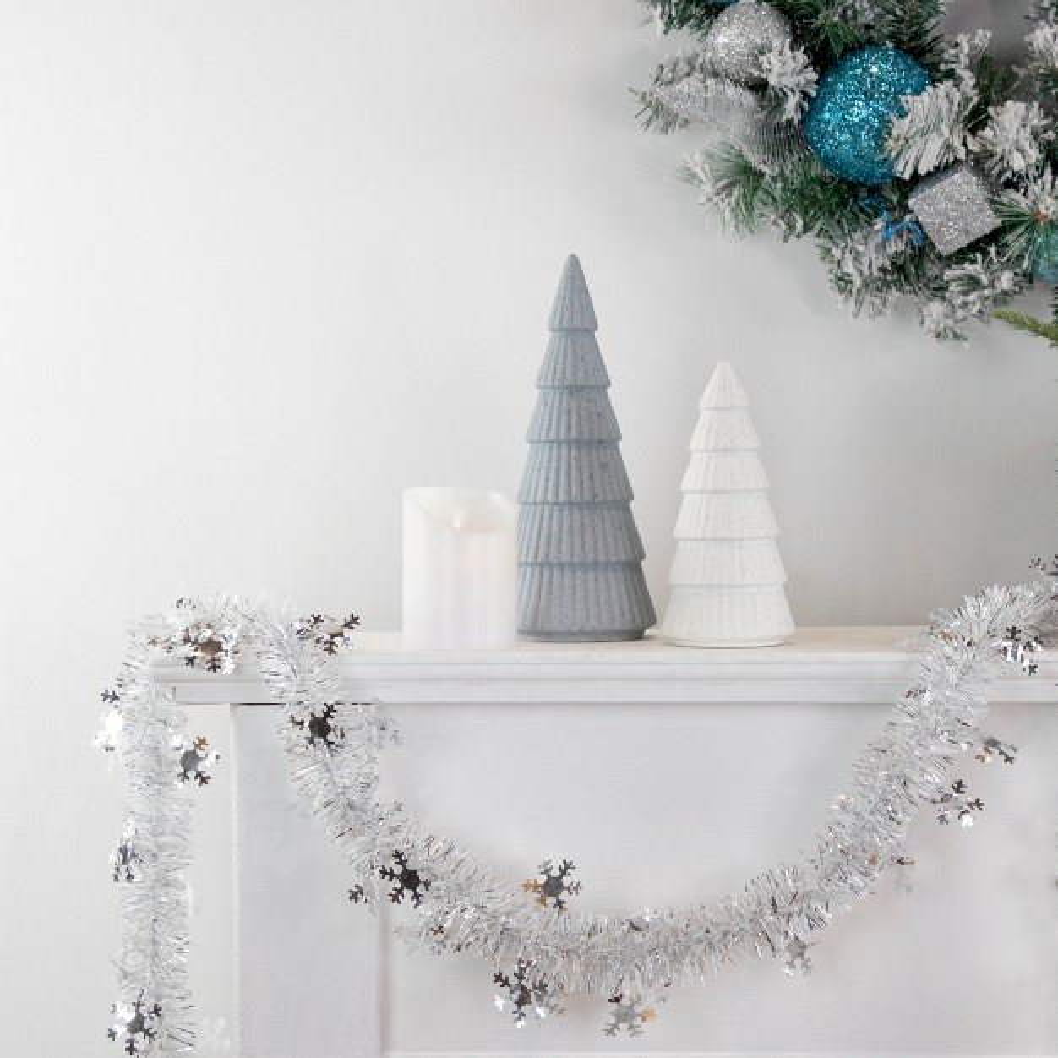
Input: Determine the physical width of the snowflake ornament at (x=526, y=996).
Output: The breadth of the snowflake ornament at (x=526, y=996) is about 0.05m.
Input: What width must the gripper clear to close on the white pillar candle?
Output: For the white pillar candle, the width is 0.07m.
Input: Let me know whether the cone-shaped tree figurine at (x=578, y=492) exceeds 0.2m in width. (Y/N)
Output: N
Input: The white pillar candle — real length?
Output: Judging from the image, the white pillar candle is about 0.10m long.
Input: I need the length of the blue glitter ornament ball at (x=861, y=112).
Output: The maximum extent of the blue glitter ornament ball at (x=861, y=112) is roughly 0.09m.
